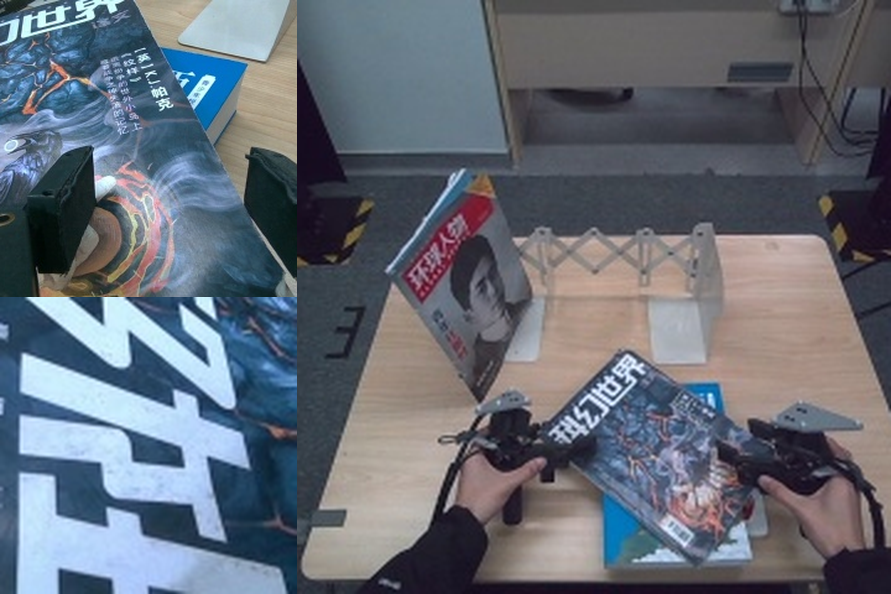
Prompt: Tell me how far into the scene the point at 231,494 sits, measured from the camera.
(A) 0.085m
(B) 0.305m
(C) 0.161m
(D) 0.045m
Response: A

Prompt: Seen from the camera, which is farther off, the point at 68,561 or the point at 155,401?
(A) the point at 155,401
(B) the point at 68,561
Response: A

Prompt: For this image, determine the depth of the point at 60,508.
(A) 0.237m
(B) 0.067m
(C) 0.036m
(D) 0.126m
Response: B

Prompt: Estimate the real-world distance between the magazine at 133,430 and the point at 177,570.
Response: 0.019m

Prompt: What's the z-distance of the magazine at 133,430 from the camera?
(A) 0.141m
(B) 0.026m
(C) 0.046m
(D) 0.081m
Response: D

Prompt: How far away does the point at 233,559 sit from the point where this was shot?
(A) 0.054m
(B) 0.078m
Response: B

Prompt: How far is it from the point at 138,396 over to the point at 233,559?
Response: 0.025m

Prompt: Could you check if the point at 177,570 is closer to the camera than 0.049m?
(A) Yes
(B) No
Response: B

